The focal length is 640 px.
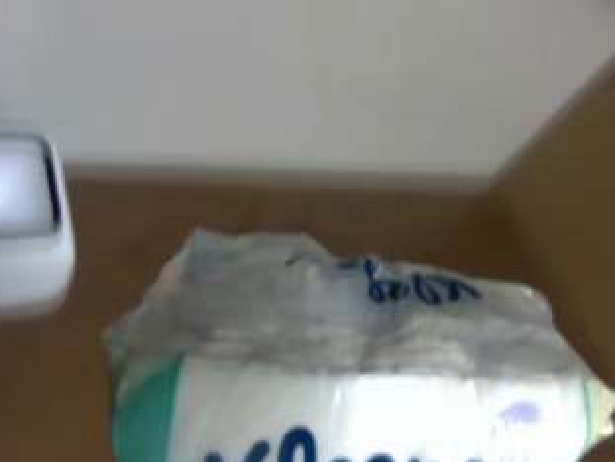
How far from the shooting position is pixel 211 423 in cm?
6.3

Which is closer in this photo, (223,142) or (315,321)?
(315,321)

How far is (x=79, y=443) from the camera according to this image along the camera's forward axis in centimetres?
48.0

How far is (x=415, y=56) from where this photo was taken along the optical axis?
2.327 ft

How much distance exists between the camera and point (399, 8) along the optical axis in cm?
63.2

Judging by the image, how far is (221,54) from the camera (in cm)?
58.6

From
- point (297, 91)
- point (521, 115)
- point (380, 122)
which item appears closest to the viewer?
point (297, 91)

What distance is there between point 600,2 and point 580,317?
0.466 metres

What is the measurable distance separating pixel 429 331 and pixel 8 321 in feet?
1.651

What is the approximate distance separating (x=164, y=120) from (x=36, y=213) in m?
0.178

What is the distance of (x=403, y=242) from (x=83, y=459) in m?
0.498

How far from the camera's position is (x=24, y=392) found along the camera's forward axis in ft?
1.577

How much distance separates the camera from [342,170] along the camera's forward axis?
0.858 meters

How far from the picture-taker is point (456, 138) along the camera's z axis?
0.914 m

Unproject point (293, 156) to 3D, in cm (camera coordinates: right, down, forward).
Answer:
(-1.6, -9.1, 78.0)

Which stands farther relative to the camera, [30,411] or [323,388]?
[30,411]

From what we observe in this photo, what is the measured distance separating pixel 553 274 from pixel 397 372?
1013 millimetres

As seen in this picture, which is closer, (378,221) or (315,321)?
(315,321)

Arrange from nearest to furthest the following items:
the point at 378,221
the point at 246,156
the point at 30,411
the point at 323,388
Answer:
the point at 323,388 < the point at 30,411 < the point at 246,156 < the point at 378,221

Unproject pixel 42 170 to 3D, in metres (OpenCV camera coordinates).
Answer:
(-0.207, -0.048, 0.507)

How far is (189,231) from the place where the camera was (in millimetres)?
661

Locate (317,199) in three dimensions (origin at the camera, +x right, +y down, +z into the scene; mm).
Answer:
(13, -39, 802)

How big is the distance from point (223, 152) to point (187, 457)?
2.180ft
